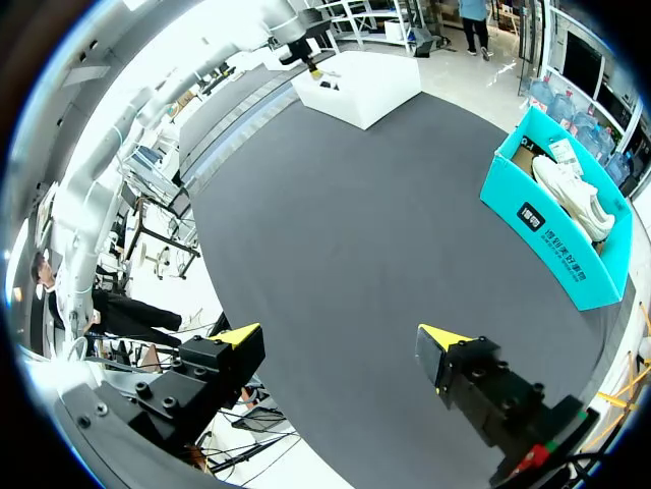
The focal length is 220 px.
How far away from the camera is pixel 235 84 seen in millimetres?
1403

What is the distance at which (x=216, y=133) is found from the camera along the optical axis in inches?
39.69

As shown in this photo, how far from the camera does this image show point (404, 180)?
0.487 m

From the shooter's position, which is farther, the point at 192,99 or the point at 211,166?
the point at 192,99

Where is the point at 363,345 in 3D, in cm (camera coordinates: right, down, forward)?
(4.6, 19.1, 39.7)

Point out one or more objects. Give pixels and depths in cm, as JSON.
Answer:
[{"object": "white box", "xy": [355, 87], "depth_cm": 46.4}]

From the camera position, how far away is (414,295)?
1.307 feet

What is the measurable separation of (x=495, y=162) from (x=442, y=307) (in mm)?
296

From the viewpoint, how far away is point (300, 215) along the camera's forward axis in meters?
0.550

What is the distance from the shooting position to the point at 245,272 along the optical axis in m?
0.553

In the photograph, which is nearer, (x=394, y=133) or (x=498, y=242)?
(x=498, y=242)

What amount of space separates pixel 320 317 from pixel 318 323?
1.4cm

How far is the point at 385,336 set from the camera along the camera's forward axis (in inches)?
15.38

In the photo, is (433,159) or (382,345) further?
(433,159)

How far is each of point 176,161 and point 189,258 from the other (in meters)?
1.168

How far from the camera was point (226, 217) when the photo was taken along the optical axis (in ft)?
2.170

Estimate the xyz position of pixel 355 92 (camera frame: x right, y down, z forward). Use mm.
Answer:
(40, -425, 458)

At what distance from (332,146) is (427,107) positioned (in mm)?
353
